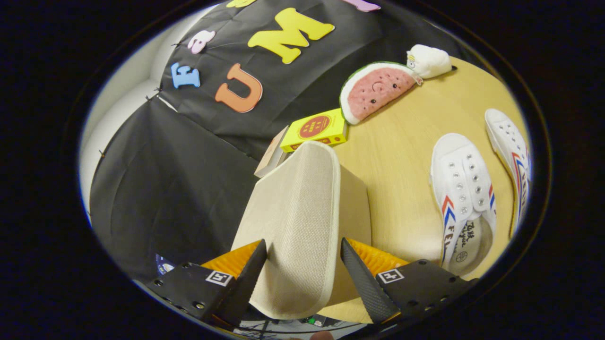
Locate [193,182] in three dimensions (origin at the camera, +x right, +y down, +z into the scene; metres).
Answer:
(-0.790, 0.074, 0.838)

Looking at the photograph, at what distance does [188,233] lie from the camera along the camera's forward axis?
730 millimetres

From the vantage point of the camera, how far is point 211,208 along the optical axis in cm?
87.5

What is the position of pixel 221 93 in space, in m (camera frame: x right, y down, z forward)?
(-0.564, -0.609, 0.754)

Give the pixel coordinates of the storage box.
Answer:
[352,203]

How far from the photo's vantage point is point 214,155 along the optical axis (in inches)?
37.60

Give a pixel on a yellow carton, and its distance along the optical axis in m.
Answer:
[314,130], 0.522 m

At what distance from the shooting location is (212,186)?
90.9 centimetres

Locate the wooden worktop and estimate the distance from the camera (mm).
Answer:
(401, 141), 291 mm

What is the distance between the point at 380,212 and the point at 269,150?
0.61 m

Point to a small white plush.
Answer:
(427,61)

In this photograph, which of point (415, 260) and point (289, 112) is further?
point (289, 112)

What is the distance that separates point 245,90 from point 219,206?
0.88 m

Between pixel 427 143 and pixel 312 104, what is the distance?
64.3cm

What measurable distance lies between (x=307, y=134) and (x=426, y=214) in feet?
1.52

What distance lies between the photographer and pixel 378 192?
0.911 feet

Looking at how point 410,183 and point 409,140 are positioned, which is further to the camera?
point 409,140

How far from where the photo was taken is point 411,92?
12.56 inches

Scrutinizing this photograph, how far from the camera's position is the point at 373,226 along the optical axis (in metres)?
0.24

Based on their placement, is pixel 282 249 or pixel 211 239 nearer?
pixel 282 249

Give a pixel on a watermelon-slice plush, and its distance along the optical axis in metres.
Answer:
[378, 89], 0.330 metres

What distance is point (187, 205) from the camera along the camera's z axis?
0.78 m
